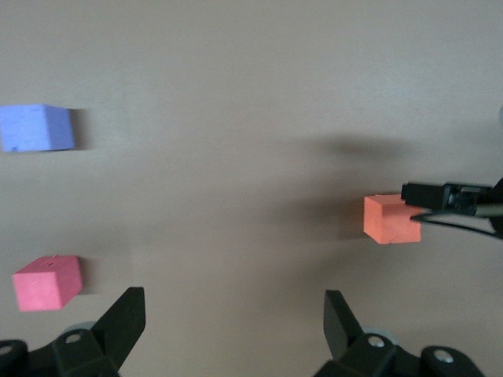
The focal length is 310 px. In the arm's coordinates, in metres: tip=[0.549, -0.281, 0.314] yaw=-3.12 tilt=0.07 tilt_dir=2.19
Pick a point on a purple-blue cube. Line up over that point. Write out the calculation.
Purple-blue cube: at (35, 128)
Spot straight below the gripper: (239, 201)
Gap right in the image ≈ -0.263 m
Gap up in the image ≈ 0.115 m
Image right, in the arm's axes = (cos(yaw), sin(yaw)) = (cos(-3.12), sin(-3.12)) = (-1.000, -0.022)
Image up, in the arm's axes = (-sin(yaw), cos(yaw)) = (0.022, -1.000)
Move = gap right · image right + gap up · image up = -0.263 · (-1.000, -0.022) + 0.115 · (0.022, -1.000) = (0.266, -0.109) m
Target = tip + move = (0.549, -0.281) + (0.266, -0.109) = (0.815, -0.390) m
Length of the move = √(0.266² + (-0.109)²) = 0.287 m
Lined up before the move (within 0.02 m)? 0.287 ≥ 0.02, so no
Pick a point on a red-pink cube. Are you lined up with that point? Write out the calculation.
Red-pink cube: at (47, 281)
Spot straight below the gripper: (239, 201)
Gap right in the image ≈ -0.278 m
Gap up in the image ≈ -0.101 m
Image right, in the arm's axes = (cos(yaw), sin(yaw)) = (cos(-3.12), sin(-3.12)) = (-1.000, -0.022)
Image up, in the arm's axes = (-sin(yaw), cos(yaw)) = (0.022, -1.000)
Move = gap right · image right + gap up · image up = -0.278 · (-1.000, -0.022) + (-0.101) · (0.022, -1.000) = (0.276, 0.107) m
Target = tip + move = (0.549, -0.281) + (0.276, 0.107) = (0.825, -0.174) m
Length of the move = √(0.276² + 0.107²) = 0.296 m
Lined up (within 0.02 m)? 0.296 ≥ 0.02, so no
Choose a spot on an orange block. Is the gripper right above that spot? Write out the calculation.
Orange block: at (390, 220)
Spot straight below the gripper: (239, 201)
Gap right in the image ≈ 0.216 m
Gap up in the image ≈ -0.022 m
Image right, in the arm's axes = (cos(yaw), sin(yaw)) = (cos(-3.12), sin(-3.12)) = (-1.000, -0.022)
Image up, in the arm's axes = (-sin(yaw), cos(yaw)) = (0.022, -1.000)
Move = gap right · image right + gap up · image up = 0.216 · (-1.000, -0.022) + (-0.022) · (0.022, -1.000) = (-0.216, 0.017) m
Target = tip + move = (0.549, -0.281) + (-0.216, 0.017) = (0.333, -0.264) m
Length of the move = √((-0.216)² + 0.017²) = 0.217 m
Lined up (within 0.02 m)? 0.217 ≥ 0.02, so no
